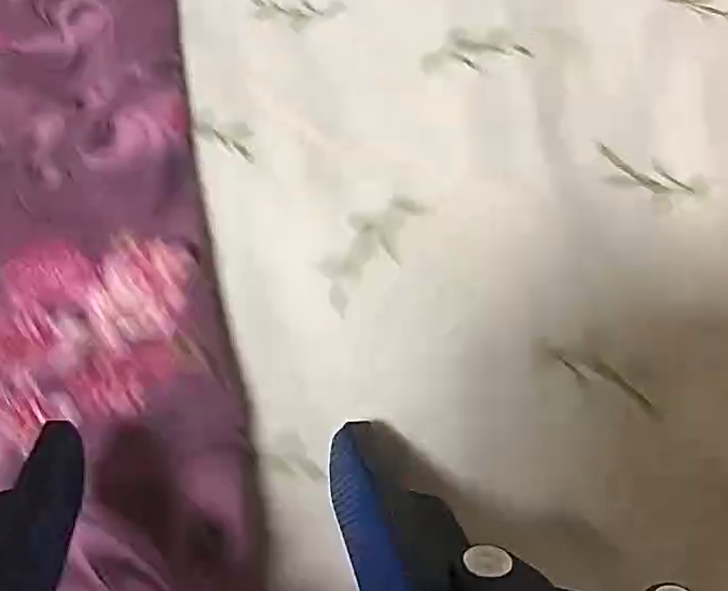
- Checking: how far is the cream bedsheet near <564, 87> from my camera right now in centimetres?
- I'd say 11.4 centimetres.
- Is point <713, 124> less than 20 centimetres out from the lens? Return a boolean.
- true
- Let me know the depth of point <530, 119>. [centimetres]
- The depth is 11.3 centimetres.
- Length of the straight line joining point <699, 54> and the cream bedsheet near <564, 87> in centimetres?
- Approximately 3.0 centimetres.
